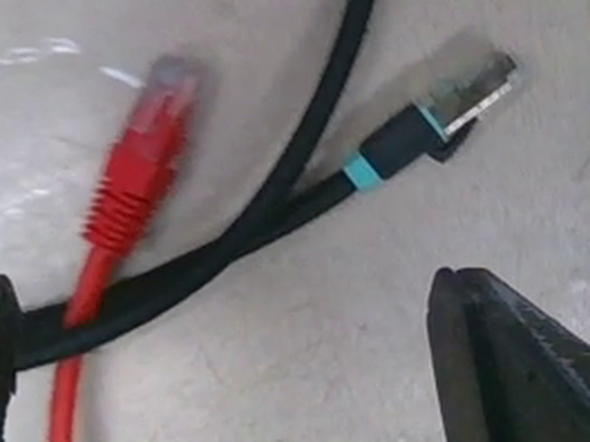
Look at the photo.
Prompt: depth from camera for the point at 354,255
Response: 220 millimeters

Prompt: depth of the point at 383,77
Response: 212 millimeters

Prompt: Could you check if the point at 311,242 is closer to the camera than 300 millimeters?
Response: Yes

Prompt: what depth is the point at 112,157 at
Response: 209 millimeters

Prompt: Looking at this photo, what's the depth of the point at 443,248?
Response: 221 millimeters

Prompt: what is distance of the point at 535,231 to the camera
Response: 221 millimeters

